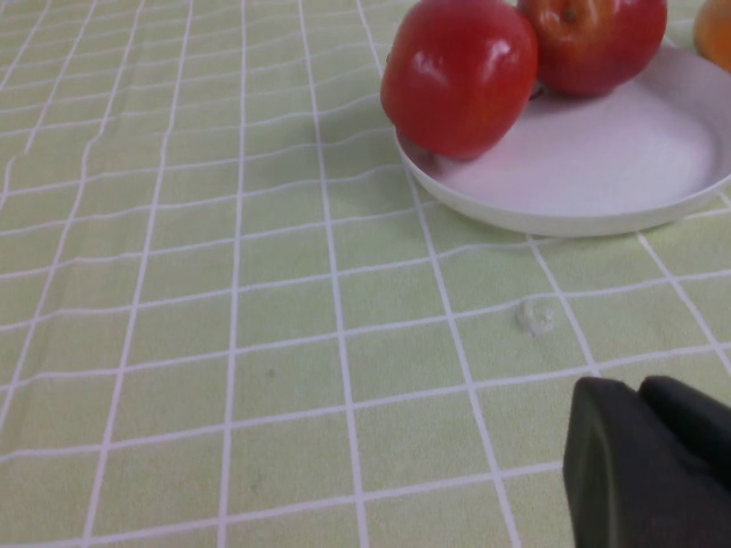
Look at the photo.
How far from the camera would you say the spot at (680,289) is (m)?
around 0.299 meters

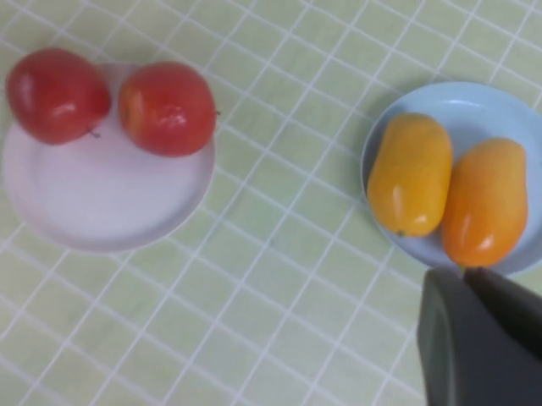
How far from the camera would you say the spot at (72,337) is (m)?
around 0.426 meters

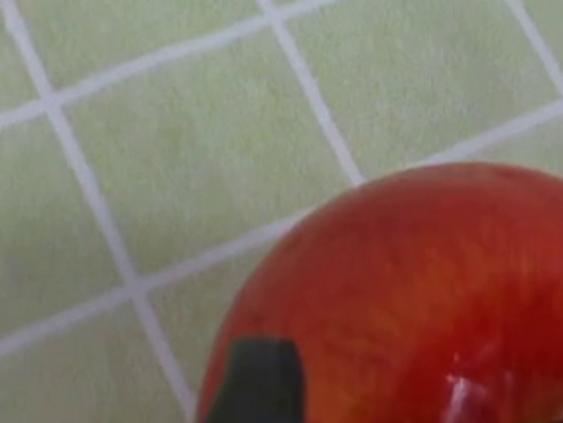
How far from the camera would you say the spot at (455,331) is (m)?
around 0.147 meters

